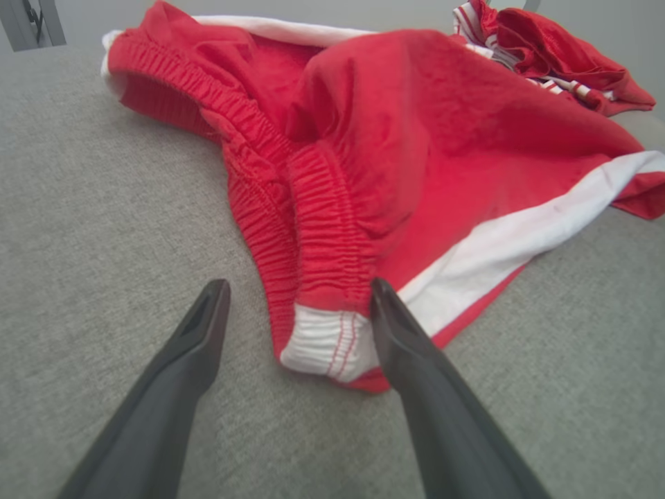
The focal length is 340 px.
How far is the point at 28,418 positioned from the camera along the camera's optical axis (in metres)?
0.078

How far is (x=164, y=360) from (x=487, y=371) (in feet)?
0.362

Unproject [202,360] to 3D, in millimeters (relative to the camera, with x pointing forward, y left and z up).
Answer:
(73, 29, -25)

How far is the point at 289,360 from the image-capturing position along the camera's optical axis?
99 millimetres

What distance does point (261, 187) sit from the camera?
131 mm

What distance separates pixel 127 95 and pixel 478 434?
0.603 ft

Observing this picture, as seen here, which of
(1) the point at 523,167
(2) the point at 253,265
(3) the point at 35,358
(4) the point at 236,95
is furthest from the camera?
(1) the point at 523,167

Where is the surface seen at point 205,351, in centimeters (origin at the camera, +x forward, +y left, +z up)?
(7.4, 2.9, -2.3)

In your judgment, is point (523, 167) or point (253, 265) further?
point (523, 167)

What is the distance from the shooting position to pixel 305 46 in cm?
21.5

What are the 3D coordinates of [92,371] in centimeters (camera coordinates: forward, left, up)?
(8.9, 6.8, -3.5)

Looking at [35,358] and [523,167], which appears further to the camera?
[523,167]

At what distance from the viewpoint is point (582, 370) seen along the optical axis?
0.456 ft

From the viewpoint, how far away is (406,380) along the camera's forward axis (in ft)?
0.251

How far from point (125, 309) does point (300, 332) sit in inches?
2.23

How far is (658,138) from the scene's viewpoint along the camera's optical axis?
0.336 m

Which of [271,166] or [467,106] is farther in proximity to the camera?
[467,106]

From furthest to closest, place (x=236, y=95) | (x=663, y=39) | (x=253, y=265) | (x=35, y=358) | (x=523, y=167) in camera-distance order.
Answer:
1. (x=663, y=39)
2. (x=523, y=167)
3. (x=236, y=95)
4. (x=253, y=265)
5. (x=35, y=358)

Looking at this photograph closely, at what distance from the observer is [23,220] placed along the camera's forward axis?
4.50 inches

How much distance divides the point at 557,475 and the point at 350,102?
0.141m

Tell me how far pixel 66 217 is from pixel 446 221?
148mm

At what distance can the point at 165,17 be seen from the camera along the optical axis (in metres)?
0.153
